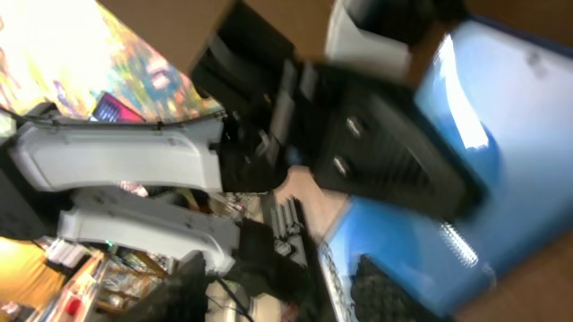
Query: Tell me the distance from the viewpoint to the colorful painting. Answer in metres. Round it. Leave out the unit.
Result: 1.92
